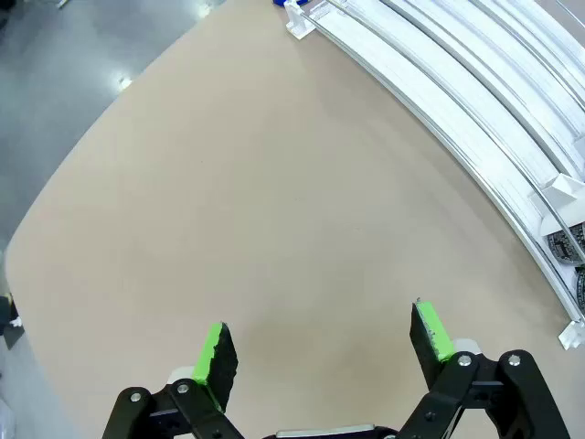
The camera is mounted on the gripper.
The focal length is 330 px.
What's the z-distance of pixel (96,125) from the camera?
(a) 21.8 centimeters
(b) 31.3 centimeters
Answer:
b
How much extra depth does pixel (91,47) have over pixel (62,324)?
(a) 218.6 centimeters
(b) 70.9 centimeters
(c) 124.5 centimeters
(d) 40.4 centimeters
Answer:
c
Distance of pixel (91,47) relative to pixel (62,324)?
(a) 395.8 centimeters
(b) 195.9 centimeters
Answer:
b
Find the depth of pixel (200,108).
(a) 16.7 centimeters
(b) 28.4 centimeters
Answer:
b
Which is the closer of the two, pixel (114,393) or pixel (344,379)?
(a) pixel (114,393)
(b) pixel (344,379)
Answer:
b
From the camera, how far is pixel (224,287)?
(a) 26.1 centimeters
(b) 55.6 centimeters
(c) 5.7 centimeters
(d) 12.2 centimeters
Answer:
a
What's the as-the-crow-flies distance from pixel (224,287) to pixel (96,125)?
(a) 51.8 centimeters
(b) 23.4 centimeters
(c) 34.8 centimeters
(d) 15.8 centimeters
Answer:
b
